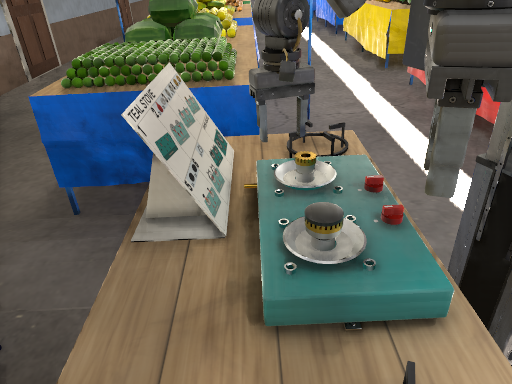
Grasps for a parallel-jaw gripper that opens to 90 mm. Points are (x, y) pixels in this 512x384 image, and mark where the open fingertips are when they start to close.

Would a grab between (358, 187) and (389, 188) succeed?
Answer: Yes

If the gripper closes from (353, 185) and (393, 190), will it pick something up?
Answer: Yes

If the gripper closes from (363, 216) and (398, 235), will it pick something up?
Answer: No

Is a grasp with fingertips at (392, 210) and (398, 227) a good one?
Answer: Yes

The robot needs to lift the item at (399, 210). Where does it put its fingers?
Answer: [[376, 218], [408, 220]]

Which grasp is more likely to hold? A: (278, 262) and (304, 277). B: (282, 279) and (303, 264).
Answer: A

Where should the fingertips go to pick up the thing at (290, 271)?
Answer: [[275, 262], [305, 279]]

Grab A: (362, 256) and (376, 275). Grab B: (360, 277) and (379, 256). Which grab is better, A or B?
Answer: B

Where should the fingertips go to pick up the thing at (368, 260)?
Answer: [[362, 279], [375, 253]]

